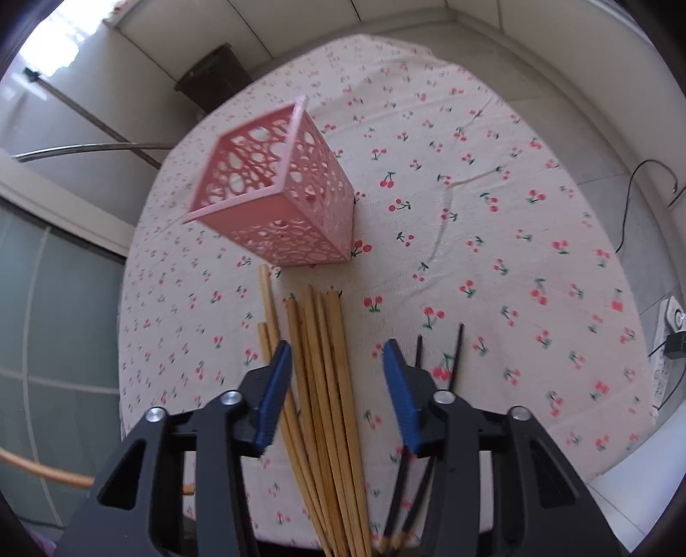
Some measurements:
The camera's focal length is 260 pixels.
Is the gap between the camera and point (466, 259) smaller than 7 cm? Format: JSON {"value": false}
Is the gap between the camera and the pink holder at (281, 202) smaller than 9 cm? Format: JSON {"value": false}
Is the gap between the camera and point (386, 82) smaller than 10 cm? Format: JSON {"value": false}
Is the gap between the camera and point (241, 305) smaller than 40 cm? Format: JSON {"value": true}
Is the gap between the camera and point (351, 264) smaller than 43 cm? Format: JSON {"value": true}
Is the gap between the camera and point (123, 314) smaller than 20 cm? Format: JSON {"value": false}
